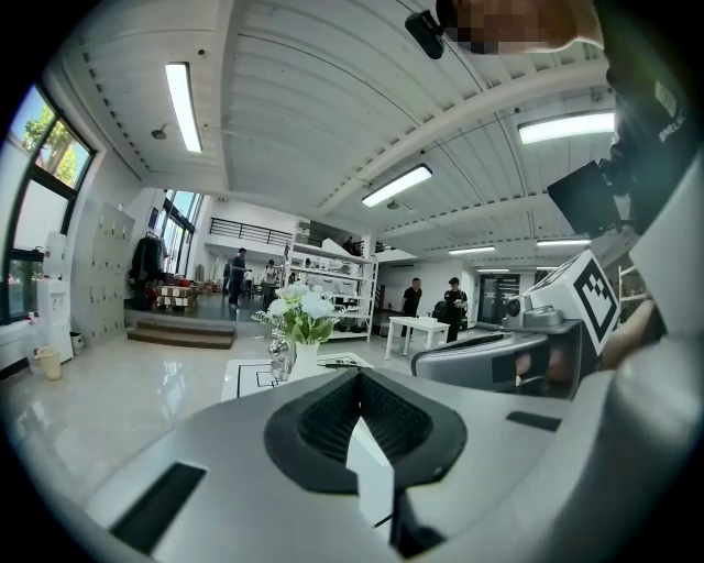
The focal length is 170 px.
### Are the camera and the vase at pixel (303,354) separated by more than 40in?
no

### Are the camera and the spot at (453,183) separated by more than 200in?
no

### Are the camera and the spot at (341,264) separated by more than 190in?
no

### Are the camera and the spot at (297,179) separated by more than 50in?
yes

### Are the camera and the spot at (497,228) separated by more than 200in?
no

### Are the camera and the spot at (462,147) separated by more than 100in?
no

